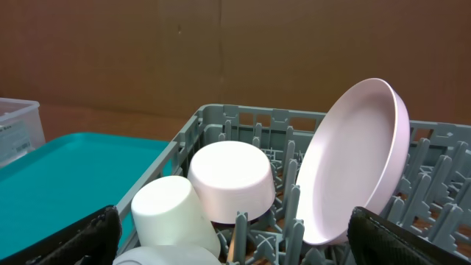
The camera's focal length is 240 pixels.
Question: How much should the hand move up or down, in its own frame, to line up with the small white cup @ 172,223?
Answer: down 8.3 cm

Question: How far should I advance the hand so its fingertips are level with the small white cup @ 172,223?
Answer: 7.9 cm

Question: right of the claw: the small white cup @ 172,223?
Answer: no

